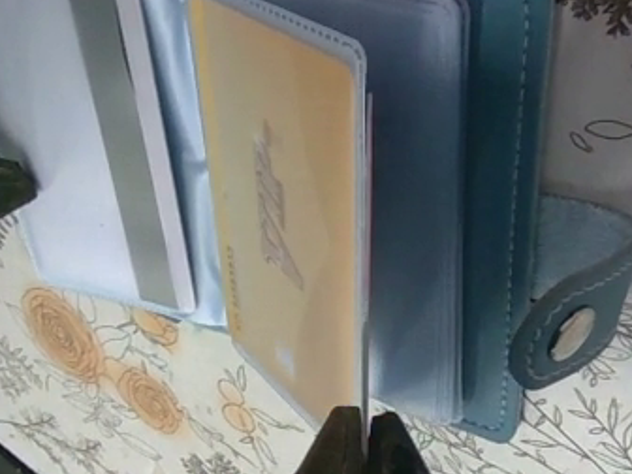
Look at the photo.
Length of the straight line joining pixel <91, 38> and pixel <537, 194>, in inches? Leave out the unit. 4.2
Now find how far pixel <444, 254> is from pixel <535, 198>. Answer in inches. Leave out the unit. 0.8
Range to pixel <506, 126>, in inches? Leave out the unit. 5.6
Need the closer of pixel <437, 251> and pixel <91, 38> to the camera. pixel <437, 251>
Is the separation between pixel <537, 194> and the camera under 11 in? Yes.
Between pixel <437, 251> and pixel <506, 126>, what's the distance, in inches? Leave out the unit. 1.1
